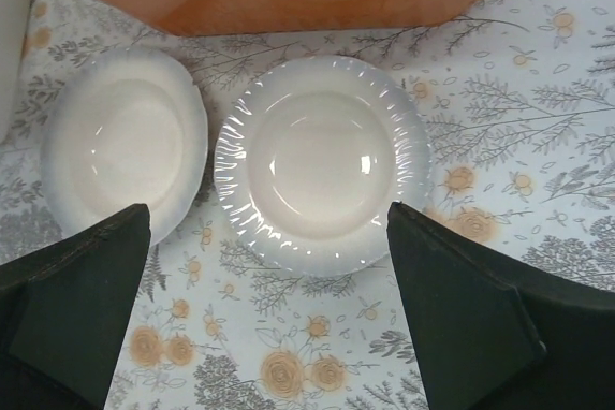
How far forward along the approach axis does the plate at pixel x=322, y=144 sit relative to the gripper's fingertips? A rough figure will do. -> 17 cm
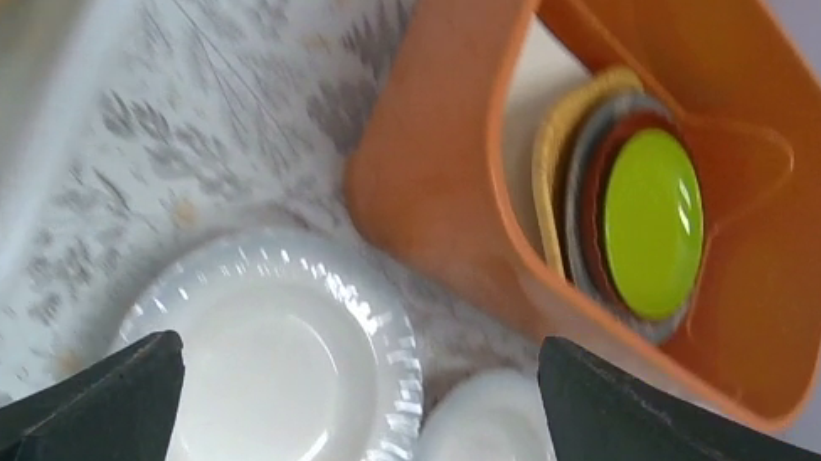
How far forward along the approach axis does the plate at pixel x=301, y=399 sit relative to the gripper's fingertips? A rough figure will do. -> 14 cm
